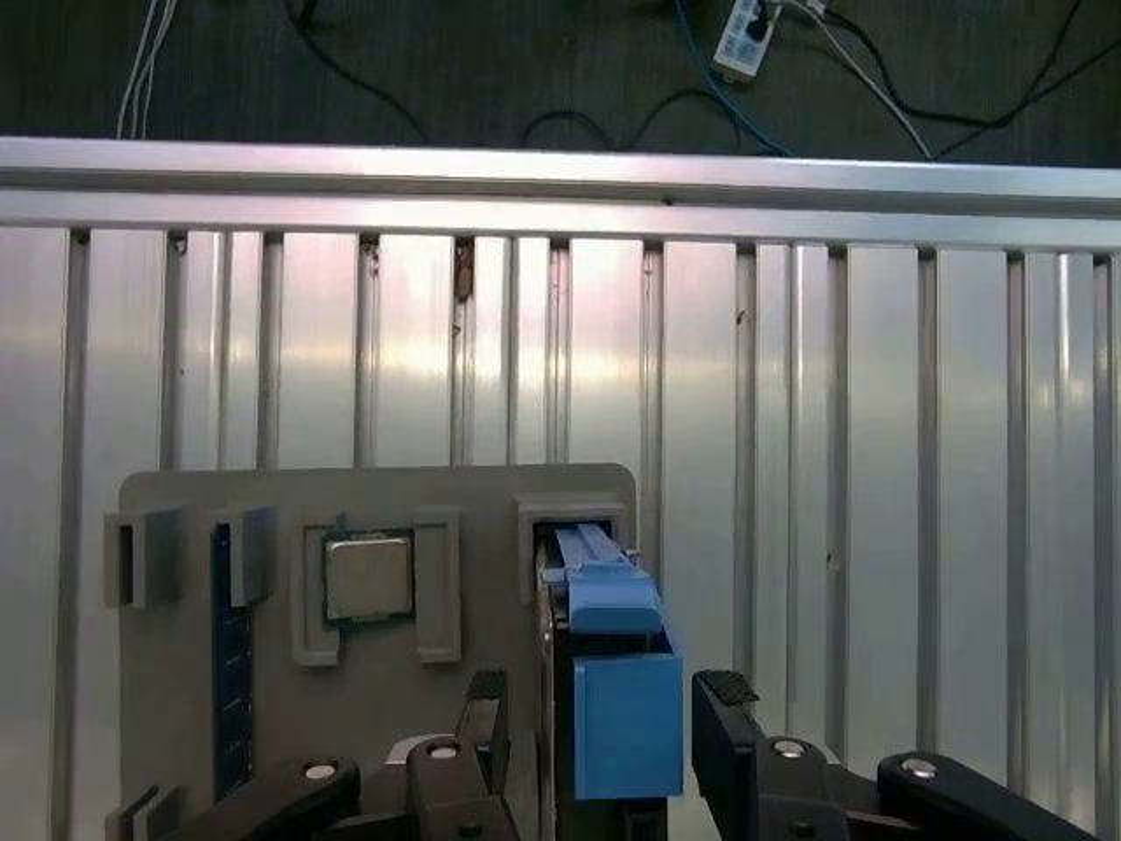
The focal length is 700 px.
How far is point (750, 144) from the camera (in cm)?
115.7
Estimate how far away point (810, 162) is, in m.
0.298
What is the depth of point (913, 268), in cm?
29.9
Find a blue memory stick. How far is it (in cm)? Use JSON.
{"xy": [221, 666], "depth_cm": 25.4}
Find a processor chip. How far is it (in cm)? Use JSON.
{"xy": [370, 577], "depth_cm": 26.9}
